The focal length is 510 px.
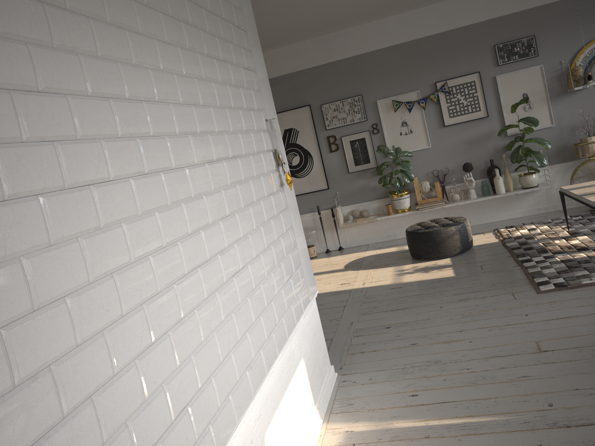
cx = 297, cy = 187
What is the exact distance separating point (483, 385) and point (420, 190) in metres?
4.18

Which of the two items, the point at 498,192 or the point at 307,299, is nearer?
the point at 307,299

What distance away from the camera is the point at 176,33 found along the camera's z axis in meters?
2.06

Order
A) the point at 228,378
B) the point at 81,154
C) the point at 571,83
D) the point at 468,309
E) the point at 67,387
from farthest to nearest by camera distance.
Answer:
the point at 571,83, the point at 468,309, the point at 228,378, the point at 81,154, the point at 67,387

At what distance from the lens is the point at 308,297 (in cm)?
315

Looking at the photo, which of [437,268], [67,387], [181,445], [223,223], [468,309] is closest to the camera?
[67,387]

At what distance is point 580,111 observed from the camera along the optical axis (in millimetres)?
6555

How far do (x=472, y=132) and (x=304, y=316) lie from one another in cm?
473

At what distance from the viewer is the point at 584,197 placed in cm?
477

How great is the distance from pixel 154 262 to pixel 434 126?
235 inches

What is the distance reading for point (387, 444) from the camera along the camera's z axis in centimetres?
255

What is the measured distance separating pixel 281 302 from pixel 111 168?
4.65ft

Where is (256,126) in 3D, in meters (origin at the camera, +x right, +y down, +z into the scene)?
(-0.23, -0.34, 2.83)

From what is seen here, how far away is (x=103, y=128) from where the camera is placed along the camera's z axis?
1.44m

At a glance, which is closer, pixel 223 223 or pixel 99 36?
pixel 99 36

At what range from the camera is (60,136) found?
127 centimetres

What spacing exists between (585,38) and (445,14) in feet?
5.72

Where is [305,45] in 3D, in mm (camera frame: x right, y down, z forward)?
(118, -2009, 7225)

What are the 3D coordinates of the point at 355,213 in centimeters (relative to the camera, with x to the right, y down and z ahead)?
(81, 37, 722)

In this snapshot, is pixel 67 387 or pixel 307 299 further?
pixel 307 299

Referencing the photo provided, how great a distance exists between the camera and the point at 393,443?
256 cm

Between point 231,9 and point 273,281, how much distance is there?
58.8 inches

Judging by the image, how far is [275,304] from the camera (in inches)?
99.9
